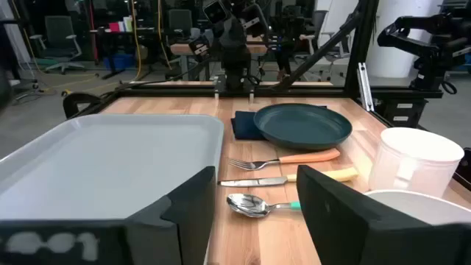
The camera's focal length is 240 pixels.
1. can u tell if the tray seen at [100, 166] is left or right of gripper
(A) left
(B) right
(A) left
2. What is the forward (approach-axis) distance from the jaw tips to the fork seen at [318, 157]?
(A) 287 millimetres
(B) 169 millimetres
(A) 287 millimetres
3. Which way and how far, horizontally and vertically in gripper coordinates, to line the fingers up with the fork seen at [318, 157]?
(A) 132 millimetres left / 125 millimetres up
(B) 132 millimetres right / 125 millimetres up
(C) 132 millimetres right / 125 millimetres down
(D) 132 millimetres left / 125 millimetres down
(C) 132 millimetres right / 125 millimetres down
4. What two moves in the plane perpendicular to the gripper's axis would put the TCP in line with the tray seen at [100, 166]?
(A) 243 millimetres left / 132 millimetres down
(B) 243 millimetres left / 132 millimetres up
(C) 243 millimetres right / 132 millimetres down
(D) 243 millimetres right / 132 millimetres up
(A) 243 millimetres left / 132 millimetres down
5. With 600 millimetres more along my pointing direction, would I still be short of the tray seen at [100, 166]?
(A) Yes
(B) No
(B) No
